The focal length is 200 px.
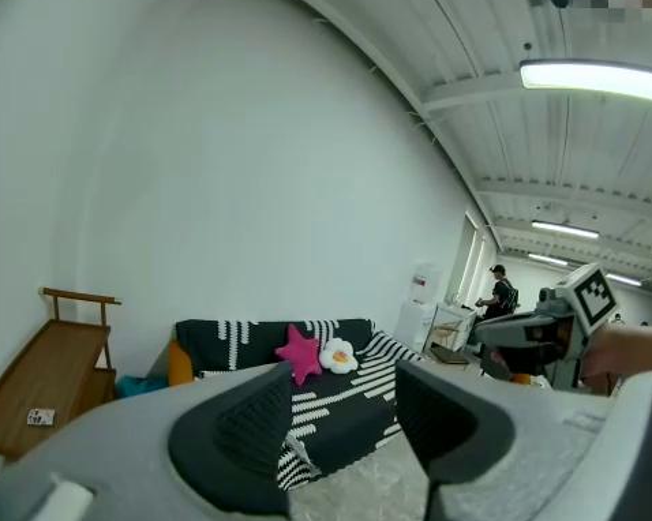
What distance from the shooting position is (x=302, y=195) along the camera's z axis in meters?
1.33

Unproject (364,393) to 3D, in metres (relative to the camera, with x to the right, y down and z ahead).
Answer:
(0.231, 0.863, 1.179)

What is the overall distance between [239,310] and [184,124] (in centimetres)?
106.0

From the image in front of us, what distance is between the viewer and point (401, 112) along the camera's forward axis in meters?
1.75

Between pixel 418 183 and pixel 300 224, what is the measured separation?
154.5 centimetres

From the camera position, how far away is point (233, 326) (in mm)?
1163

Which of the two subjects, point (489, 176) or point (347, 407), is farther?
point (489, 176)

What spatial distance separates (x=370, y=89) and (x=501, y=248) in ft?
22.00

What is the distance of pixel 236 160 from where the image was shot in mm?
1049

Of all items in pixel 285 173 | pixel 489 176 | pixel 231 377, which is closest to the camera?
pixel 231 377

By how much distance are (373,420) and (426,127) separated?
293.2 cm

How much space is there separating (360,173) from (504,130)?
1.91m

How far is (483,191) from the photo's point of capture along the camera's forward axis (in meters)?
2.77

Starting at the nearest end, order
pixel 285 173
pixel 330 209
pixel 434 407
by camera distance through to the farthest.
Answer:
pixel 434 407 → pixel 285 173 → pixel 330 209

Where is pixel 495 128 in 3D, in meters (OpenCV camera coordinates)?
(1.915, -1.557, 1.661)

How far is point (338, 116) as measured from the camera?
136.2 cm

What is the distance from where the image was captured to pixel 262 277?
49.85 inches

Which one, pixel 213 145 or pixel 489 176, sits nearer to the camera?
pixel 213 145

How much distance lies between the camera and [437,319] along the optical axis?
2873 mm

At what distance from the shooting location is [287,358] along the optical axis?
118.8 cm

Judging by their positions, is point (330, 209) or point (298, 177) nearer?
point (298, 177)

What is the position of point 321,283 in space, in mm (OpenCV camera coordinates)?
(-37, 169, 1541)

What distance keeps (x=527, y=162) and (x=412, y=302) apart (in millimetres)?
2527
